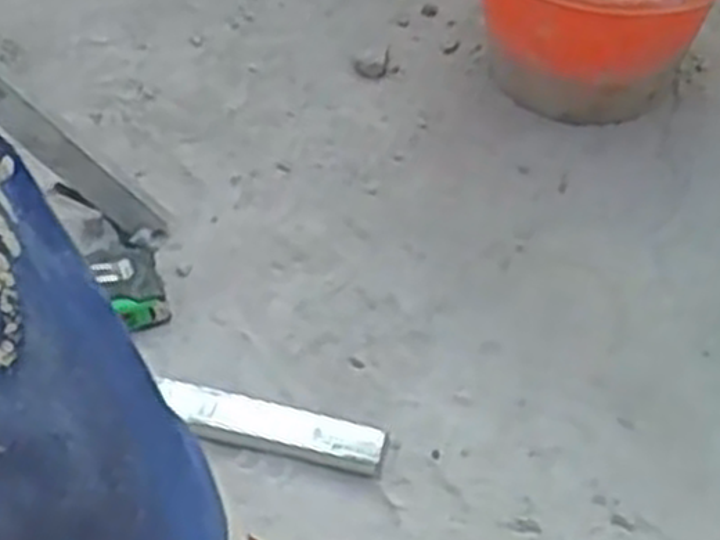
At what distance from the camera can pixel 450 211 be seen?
0.875 m

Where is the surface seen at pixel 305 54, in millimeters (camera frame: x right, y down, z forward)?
(-51, -202, 1023)

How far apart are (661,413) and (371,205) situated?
0.920 feet

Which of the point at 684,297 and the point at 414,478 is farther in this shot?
the point at 684,297

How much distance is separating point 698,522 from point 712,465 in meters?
0.049

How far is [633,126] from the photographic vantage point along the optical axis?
0.971m

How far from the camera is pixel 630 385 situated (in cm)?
77.0

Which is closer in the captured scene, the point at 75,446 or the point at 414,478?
the point at 75,446

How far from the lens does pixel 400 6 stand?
107.6 cm

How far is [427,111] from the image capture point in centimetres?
96.0

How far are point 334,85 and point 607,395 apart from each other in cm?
39.8

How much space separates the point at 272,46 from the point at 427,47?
14.6 centimetres

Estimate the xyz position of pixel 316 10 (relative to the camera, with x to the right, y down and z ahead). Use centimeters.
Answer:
(-4.2, -25.1, 105.4)

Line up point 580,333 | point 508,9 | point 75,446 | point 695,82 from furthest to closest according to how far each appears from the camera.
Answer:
point 695,82
point 508,9
point 580,333
point 75,446

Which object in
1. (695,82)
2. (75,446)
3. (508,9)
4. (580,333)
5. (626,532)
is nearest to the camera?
(75,446)

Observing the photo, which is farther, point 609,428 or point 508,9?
point 508,9

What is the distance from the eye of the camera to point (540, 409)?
29.44 inches

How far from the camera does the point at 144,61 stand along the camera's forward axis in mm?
1019

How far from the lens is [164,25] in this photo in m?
1.058

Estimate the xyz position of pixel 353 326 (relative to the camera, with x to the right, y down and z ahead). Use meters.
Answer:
(-0.004, 0.040, 0.788)

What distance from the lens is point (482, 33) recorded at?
1.004 metres

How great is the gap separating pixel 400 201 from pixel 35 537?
71.6cm

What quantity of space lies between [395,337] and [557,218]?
0.196 metres
